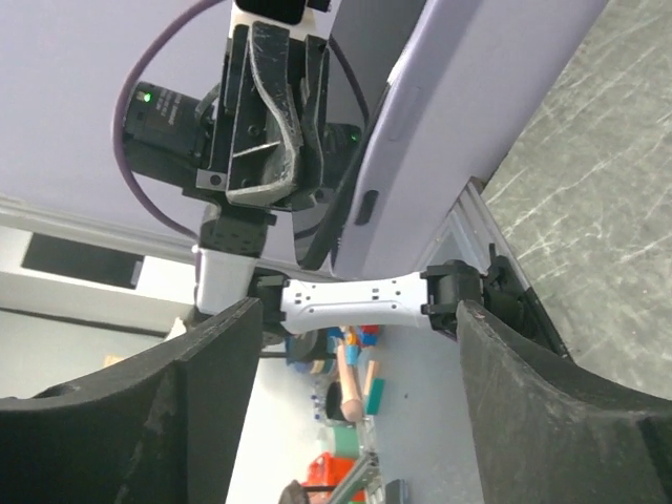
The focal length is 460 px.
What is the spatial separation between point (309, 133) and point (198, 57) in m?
0.53

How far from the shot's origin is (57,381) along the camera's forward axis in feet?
9.47

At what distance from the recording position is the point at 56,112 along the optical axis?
69.4cm

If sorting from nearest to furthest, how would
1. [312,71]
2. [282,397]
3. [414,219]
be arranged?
[312,71], [414,219], [282,397]

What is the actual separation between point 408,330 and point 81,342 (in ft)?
9.56

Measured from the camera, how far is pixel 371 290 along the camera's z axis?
23.01 inches

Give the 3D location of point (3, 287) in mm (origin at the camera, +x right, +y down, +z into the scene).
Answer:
(-2096, 223, 3055)

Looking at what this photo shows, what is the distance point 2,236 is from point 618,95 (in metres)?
3.63

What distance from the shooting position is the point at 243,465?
8.786 feet

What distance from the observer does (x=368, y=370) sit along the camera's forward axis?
1.02 meters

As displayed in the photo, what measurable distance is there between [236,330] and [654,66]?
0.60m

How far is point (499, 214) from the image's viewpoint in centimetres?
72.2

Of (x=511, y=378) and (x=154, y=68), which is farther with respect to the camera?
(x=154, y=68)

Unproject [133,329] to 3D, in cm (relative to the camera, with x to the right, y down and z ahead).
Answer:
(-142.4, 54.7, 335.6)

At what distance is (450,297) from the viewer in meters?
0.55

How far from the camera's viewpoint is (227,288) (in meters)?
0.52

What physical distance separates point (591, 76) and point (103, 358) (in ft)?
10.73

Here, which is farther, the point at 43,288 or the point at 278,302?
the point at 43,288

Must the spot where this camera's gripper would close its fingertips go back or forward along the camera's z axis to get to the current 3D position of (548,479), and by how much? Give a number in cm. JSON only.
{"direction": "back", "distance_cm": 8.7}

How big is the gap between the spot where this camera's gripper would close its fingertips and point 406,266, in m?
0.82

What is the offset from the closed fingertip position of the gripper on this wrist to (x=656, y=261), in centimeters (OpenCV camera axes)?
(32.5, -0.8, 29.3)

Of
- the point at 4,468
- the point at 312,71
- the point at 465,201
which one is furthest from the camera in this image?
the point at 465,201

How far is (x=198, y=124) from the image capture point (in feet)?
1.03

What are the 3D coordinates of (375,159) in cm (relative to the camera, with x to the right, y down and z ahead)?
(1.3, -2.9, 14.2)

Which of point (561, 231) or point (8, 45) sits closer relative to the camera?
point (561, 231)

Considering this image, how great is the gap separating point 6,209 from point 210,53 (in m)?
0.42

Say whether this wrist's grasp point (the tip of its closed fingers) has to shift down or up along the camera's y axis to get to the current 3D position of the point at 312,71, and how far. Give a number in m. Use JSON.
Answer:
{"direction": "up", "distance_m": 0.116}
